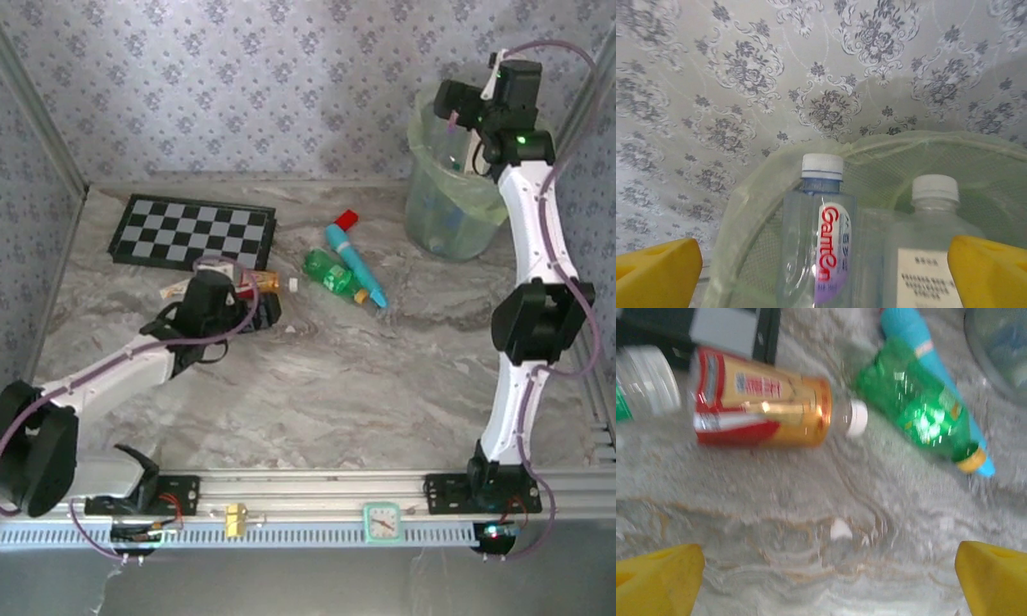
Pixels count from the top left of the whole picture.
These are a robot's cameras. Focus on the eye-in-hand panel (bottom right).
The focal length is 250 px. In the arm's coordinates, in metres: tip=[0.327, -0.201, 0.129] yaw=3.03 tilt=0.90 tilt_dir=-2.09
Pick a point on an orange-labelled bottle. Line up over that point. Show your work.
Orange-labelled bottle: at (763, 404)
Going straight down, the gripper lands at: (762, 556)
Offset right in the picture ≈ -0.020 m
Offset up in the picture ≈ 0.090 m
Picture right, in the arm's axes = (cos(yaw), sin(yaw)) = (cos(3.03), sin(3.03)) = (-0.994, 0.111)
Picture up, in the arm's axes = (-sin(yaw), cos(yaw)) = (-0.111, -0.994)
Move = offset right * picture right + offset up * picture up = -0.020 * (-0.994, 0.111) + 0.090 * (-0.111, -0.994) = (0.010, -0.092) m
New position = tip + move = (0.327, -0.201) + (0.010, -0.092) = (0.337, -0.293) m
Distance to move = sqrt(0.010^2 + (-0.092)^2) = 0.093 m
Lined up before the move (within 0.02 m)? 0.093 >= 0.02, so no
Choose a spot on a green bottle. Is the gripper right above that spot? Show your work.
Green bottle: at (921, 411)
Going straight down, the gripper lands at: (762, 556)
Offset right in the picture ≈ 0.126 m
Offset up in the picture ≈ 0.128 m
Picture right, in the arm's axes = (cos(yaw), sin(yaw)) = (cos(3.03), sin(3.03)) = (-0.994, 0.111)
Picture up, in the arm's axes = (-sin(yaw), cos(yaw)) = (-0.111, -0.994)
Move = offset right * picture right + offset up * picture up = 0.126 * (-0.994, 0.111) + 0.128 * (-0.111, -0.994) = (-0.139, -0.113) m
New position = tip + move = (0.327, -0.201) + (-0.139, -0.113) = (0.188, -0.314) m
Distance to move = sqrt((-0.139)^2 + (-0.113)^2) = 0.179 m
Lined up (within 0.02 m)? 0.179 >= 0.02, so no
